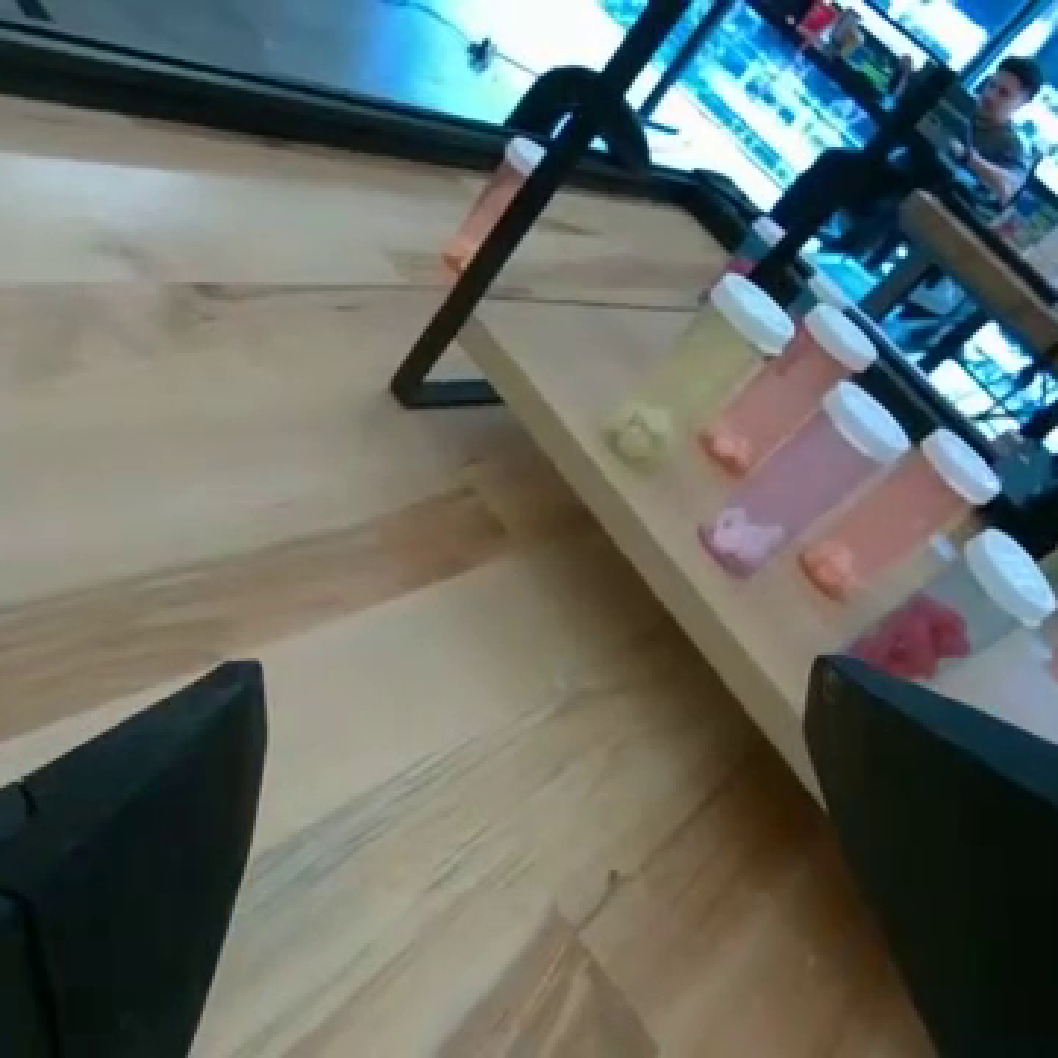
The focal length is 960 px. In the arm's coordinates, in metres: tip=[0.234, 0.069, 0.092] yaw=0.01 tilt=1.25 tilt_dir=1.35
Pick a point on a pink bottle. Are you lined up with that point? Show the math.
Pink bottle: pixel (847, 442)
Where the gripper would land if lowered vertically: (178, 1011)
Offset right in the image ≈ 0.123 m
Offset up in the image ≈ 0.145 m
Image right, in the arm's axes = (cos(yaw), sin(yaw)) = (cos(0.01), sin(0.01)) = (1.000, 0.010)
Image up, in the arm's axes = (-sin(yaw), cos(yaw)) = (-0.010, 1.000)
Move = offset right * image right + offset up * image up = 0.123 * (1.000, 0.010) + 0.145 * (-0.010, 1.000) = (0.122, 0.146) m
Goal = tip + move = (0.234, 0.069) + (0.122, 0.146) = (0.356, 0.215) m
Distance to move = sqrt(0.122^2 + 0.146^2) = 0.190 m
Lined up (within 0.02 m)? 0.190 >= 0.02, so no
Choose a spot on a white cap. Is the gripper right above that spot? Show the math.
White cap: pixel (1006, 571)
Where the gripper would land if lowered vertically: (178, 1011)
Offset right in the image ≈ 0.159 m
Offset up in the image ≈ 0.106 m
Image right, in the arm's axes = (cos(yaw), sin(yaw)) = (cos(0.01), sin(0.01)) = (1.000, 0.010)
Image up, in the arm's axes = (-sin(yaw), cos(yaw)) = (-0.010, 1.000)
Move = offset right * image right + offset up * image up = 0.159 * (1.000, 0.010) + 0.106 * (-0.010, 1.000) = (0.158, 0.108) m
Goal = tip + move = (0.234, 0.069) + (0.158, 0.108) = (0.392, 0.177) m
Distance to move = sqrt(0.158^2 + 0.108^2) = 0.191 m
Lined up (within 0.02 m)? 0.191 >= 0.02, so no
